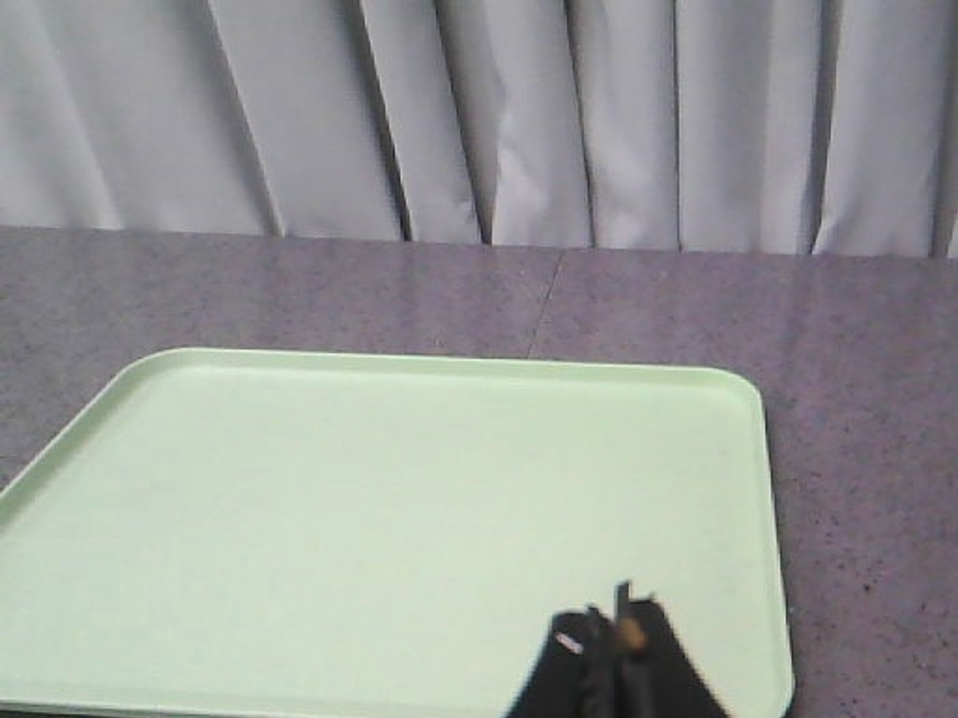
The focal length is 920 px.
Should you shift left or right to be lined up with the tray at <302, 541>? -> The tray at <302, 541> is positioned to the gripper's left.
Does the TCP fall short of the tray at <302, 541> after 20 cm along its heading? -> yes
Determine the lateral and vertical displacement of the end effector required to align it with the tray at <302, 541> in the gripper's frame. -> To line the gripper up with the tray at <302, 541> in its own frame, it should move 14.1 cm to the left and 13.1 cm down.
